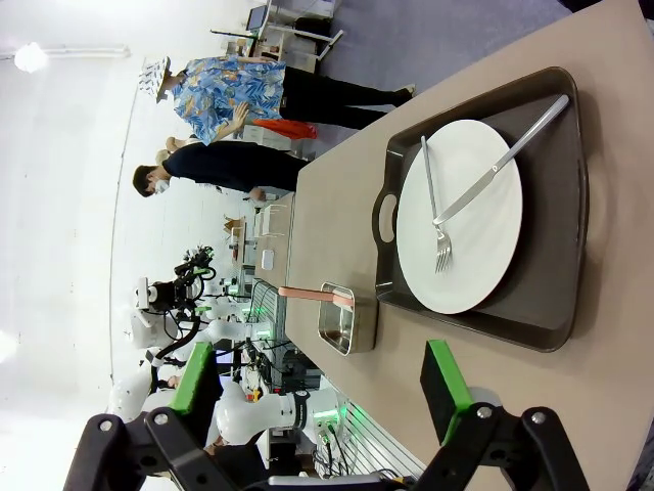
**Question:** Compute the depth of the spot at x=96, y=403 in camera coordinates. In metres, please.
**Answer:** Approximately 4.023 metres.

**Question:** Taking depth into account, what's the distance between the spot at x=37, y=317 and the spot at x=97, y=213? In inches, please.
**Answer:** I'd say 64.6 inches.

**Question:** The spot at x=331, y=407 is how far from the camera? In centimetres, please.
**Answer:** Close to 113.3 centimetres.

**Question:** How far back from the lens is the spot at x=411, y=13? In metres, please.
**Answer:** Roughly 2.185 metres from the viewpoint.

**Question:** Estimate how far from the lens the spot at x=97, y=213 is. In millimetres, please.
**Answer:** About 4075 millimetres.

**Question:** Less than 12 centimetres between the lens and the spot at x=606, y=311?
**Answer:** No.

